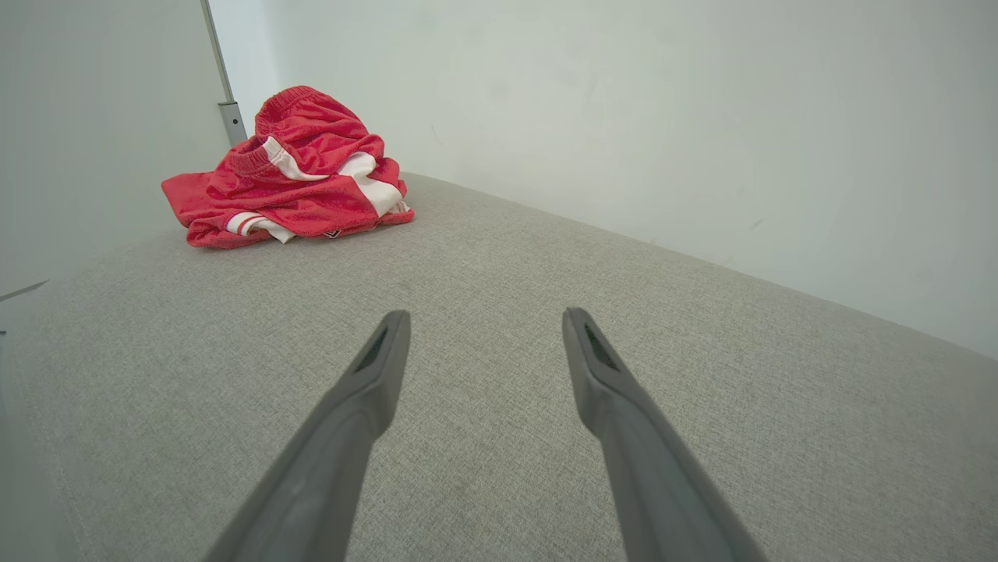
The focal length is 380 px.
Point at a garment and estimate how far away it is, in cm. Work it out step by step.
Position in the image: (306, 182)
Endpoints: (164, 194), (383, 147)
Size in pixels = √((383 - 164)² + (194 - 147)²) = 224 px
Physical size ≈ 22.8 cm
Depth = focal length · physical size / size in pixels = 380 · 22.8 / 224 = 38.7 cm
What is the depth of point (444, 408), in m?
0.213
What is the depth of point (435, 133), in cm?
75.7
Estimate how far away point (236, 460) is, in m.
0.197
